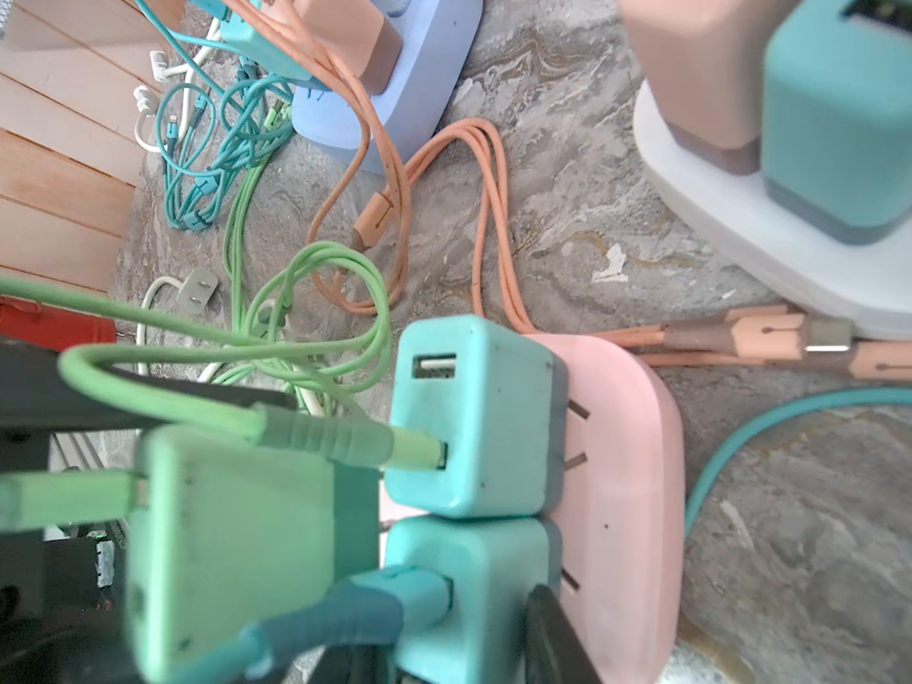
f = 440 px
**What up/down adjustment of the end effector, in its own frame, centers it on the teal plug at (480, 566)? (Unit: centimetres) Just the number. Positive means up.**
1.9

**where's the pink socket at (626, 490) from the tool tip, lateral vertical and depth
(Unit: centimetres) Just the number. Count right and up and forward as positive.**
4.7, 1.2, 2.3

